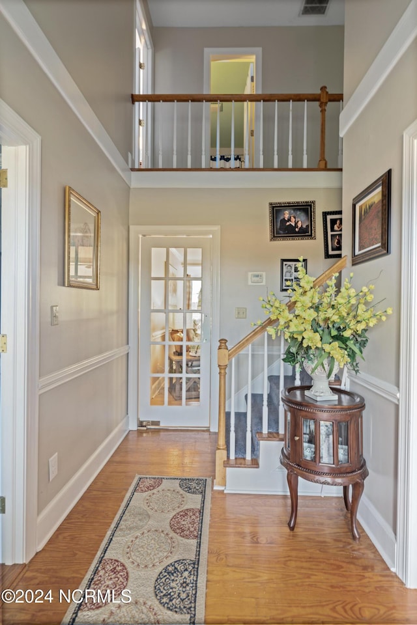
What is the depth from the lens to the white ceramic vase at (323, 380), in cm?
178.5
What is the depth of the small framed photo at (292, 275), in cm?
330.7
